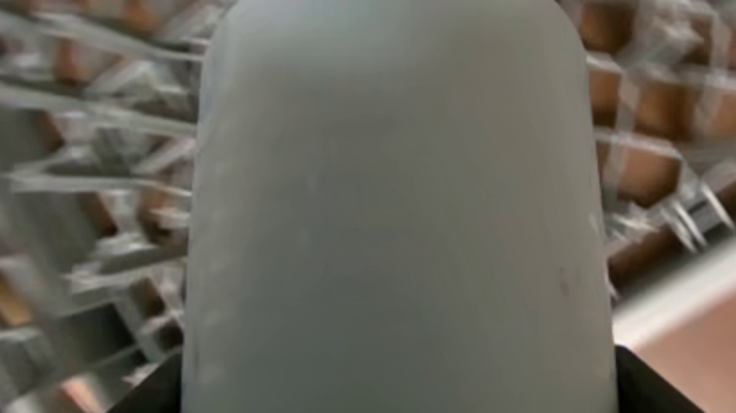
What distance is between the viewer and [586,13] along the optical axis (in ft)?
0.938

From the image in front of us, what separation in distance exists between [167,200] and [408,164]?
30.2 centimetres

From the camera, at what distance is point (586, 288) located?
7.8 centimetres

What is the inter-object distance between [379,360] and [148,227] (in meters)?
0.314

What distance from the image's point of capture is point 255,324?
7.2cm

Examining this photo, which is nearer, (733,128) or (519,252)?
(519,252)

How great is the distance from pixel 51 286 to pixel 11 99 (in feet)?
0.409

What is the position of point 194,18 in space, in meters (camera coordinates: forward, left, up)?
(0.332, 0.097, 0.106)

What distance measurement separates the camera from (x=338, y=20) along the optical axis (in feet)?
0.250

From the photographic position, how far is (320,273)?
0.231ft

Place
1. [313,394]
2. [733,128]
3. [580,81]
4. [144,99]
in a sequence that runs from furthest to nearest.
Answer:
[144,99]
[733,128]
[580,81]
[313,394]

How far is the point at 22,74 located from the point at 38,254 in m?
0.117

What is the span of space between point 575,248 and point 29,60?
0.376 m

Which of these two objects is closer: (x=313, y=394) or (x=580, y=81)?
(x=313, y=394)

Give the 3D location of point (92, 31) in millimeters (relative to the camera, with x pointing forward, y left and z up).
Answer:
(345, 159, 102)

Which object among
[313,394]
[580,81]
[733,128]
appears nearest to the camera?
[313,394]

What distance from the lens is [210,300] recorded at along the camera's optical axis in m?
0.079

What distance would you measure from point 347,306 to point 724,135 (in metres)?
0.280

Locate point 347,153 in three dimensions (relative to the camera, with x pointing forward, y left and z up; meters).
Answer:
(0.073, 0.002, 0.007)

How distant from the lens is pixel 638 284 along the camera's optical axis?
28.6 cm

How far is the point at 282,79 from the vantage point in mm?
77

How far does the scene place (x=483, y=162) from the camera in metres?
0.073

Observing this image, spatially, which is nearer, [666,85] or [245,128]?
[245,128]
